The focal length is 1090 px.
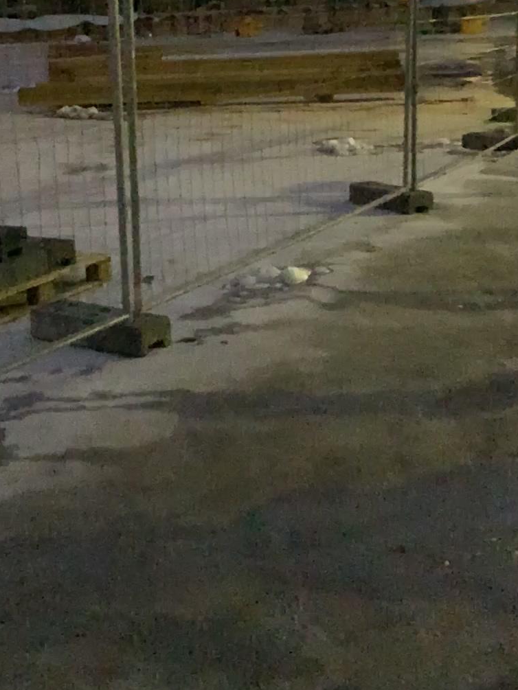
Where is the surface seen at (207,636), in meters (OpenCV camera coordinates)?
(-0.13, 0.72, 2.82)

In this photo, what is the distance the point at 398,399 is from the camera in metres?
4.31

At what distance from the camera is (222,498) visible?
3.56 meters

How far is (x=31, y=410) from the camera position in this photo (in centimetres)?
424

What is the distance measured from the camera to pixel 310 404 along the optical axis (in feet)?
14.0

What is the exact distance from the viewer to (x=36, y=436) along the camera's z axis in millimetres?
4016

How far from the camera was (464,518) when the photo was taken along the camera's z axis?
3.39 metres

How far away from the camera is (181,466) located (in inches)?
149

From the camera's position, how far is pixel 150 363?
4.70m

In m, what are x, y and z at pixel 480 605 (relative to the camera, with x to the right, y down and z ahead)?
(0.57, 0.66, 2.94)

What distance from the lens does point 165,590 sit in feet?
9.93
